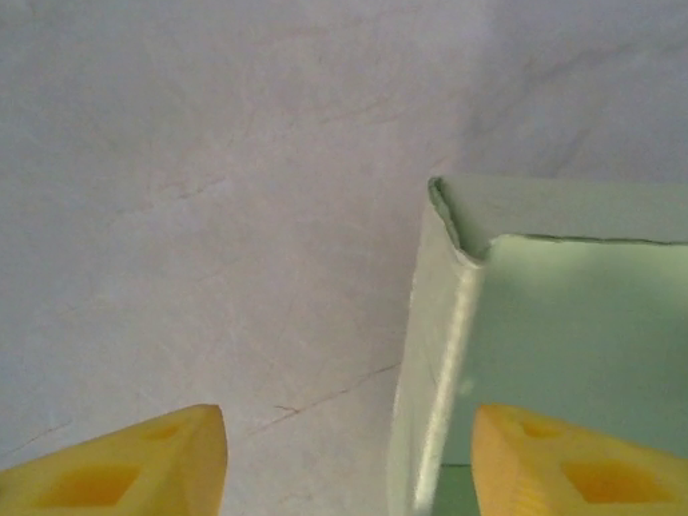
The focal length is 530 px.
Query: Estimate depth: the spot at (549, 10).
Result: 8.0 in
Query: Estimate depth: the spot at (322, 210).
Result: 7.1 in
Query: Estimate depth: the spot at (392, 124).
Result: 7.3 in
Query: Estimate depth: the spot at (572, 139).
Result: 8.0 in
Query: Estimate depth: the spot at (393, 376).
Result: 7.3 in
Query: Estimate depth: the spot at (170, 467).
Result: 2.7 in
